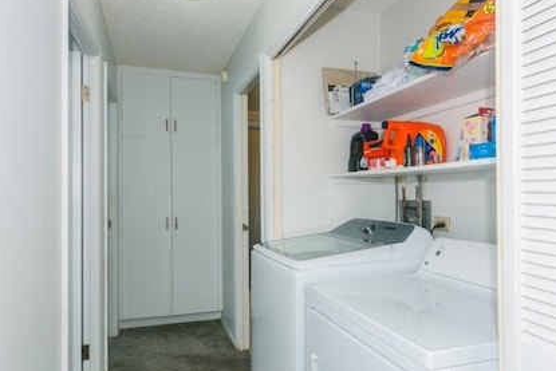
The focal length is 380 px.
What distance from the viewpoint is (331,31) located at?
2.40 meters

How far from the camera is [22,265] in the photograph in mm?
1031

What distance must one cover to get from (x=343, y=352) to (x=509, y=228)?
737mm

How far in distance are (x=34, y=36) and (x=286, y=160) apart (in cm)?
144

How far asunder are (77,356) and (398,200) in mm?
2061

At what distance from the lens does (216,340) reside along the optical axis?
3233 mm

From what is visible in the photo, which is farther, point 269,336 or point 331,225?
point 331,225

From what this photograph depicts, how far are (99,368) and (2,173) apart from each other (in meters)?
1.85

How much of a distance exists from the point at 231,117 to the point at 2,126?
2.39 m

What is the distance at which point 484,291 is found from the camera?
4.44 feet

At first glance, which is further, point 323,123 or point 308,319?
point 323,123

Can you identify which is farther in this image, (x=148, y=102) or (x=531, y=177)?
(x=148, y=102)

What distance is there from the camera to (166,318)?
360cm

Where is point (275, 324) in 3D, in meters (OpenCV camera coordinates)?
(-0.01, 0.64, 1.75)

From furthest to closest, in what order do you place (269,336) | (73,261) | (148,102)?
(148,102)
(73,261)
(269,336)

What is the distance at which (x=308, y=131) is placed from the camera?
2.35 meters

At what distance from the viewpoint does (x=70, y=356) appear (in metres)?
2.11

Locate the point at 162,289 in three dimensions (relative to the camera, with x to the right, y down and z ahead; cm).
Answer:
(-107, 97, 354)

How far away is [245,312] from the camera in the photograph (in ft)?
10.1

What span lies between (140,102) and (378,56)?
7.07 feet

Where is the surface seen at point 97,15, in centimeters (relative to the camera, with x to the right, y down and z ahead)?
(-105, -99, 219)

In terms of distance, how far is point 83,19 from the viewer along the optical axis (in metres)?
1.78

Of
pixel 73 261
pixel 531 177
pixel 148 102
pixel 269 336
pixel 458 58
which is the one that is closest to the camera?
pixel 531 177
